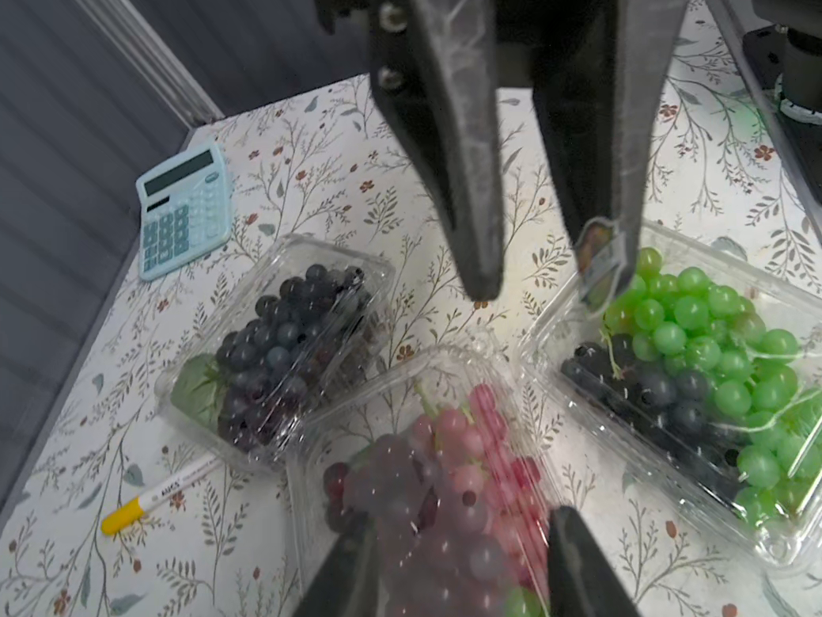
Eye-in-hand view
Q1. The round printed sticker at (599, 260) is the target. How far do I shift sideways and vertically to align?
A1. Right 30 mm; up 32 mm.

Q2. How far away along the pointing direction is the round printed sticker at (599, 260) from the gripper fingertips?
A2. About 35 mm.

